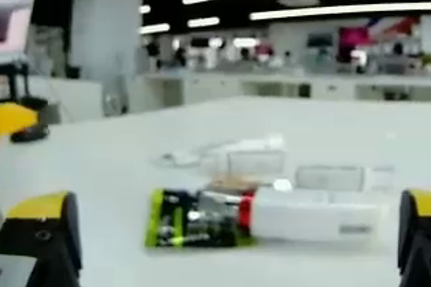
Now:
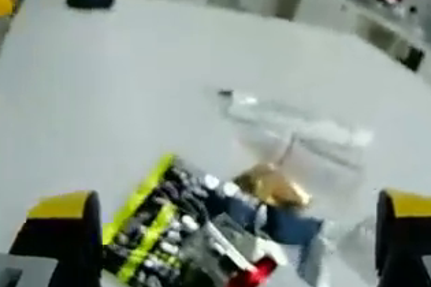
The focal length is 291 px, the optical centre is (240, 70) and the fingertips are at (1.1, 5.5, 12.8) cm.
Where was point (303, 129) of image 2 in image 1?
[231, 148]
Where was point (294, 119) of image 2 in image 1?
[223, 147]
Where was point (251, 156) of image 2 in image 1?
[206, 178]
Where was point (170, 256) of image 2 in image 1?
[197, 229]
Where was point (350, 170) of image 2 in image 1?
[274, 152]
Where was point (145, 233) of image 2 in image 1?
[174, 225]
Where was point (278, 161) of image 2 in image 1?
[226, 173]
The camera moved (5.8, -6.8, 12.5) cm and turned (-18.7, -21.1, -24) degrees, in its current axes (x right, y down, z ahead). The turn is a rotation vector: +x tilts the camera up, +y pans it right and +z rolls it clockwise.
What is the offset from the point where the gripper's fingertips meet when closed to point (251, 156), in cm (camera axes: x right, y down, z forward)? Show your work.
Same point in image 1: (206, 178)
Lens distortion: small
Without the rotation = (206, 178) rotated by (18.7, 21.1, 24) degrees = (291, 81)
Shift in y = 81 - 156 = -75 px
Pixels from centre = 81 - 70 = 11 px
Depth = (focal length * move down - pixels from centre * move ahead) / shift = (291 * (-6.8) - 11 * 12.5) / (-75) = (-1978.8 - 137.5) / (-75) = -2116.3 / (-75) = 28.2 cm
Right of the camera ~ 1.0 cm
Down from the camera ~ 8.7 cm
Offset = (right, down, depth) - fingertips = (1.0, 8.7, 28.2) - (1.1, 5.5, 12.8) = (-0.1, 3.2, 15.4) cm
Between the fingers? no
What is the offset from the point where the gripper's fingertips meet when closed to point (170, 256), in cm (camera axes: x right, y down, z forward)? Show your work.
Same point in image 1: (197, 229)
Lens distortion: too large to triangulate
Estimated depth ~ 15.4 cm
Right of the camera ~ -4.5 cm
Down from the camera ~ 11.9 cm
Offset = (right, down, depth) - fingertips = (-4.5, 11.9, 15.4) - (1.1, 5.5, 12.8) = (-5.6, 6.4, 2.6) cm
Between the fingers? no
